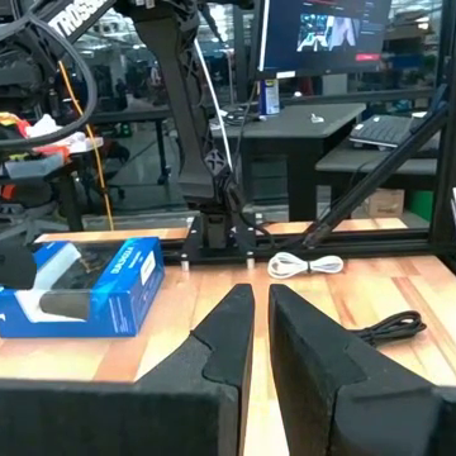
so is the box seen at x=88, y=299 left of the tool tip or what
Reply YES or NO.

YES

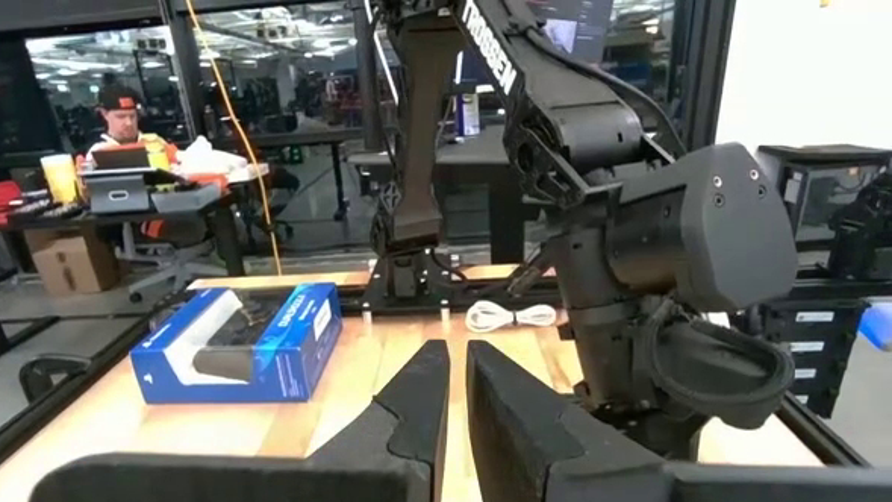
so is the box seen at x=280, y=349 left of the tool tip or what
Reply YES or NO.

YES

